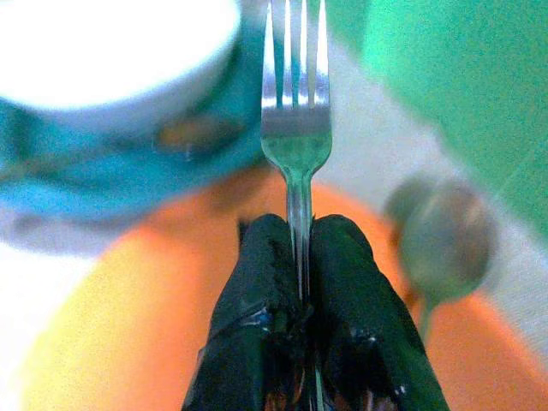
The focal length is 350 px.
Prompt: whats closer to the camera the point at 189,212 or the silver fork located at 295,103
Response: silver fork located at 295,103

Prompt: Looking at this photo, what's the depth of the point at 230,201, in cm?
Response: 18.5

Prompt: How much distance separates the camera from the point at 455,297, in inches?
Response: 6.3

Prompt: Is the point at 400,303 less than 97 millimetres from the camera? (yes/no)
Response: Yes.

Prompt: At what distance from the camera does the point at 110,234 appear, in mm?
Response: 185

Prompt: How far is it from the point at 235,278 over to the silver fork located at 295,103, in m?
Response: 0.072

